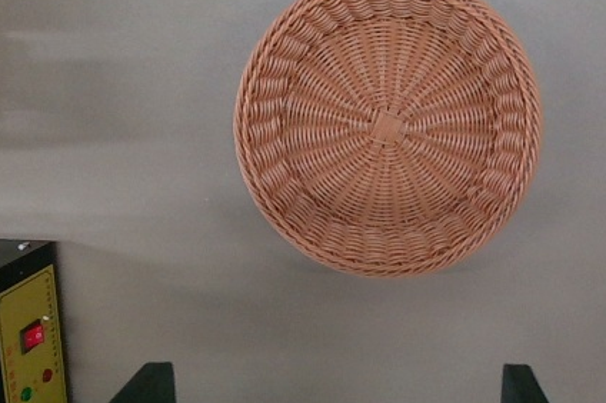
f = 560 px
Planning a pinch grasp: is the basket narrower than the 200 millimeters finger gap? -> No
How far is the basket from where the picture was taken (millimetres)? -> 564 millimeters
